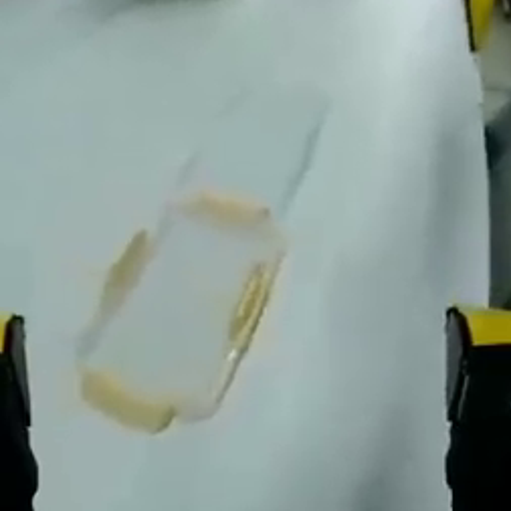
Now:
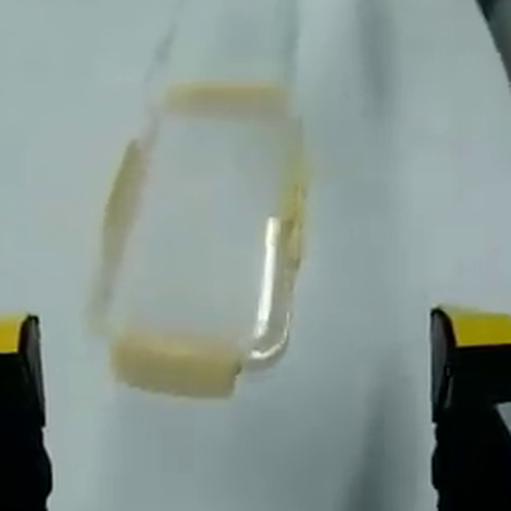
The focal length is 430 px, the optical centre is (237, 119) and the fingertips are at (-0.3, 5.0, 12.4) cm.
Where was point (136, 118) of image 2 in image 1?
[155, 210]
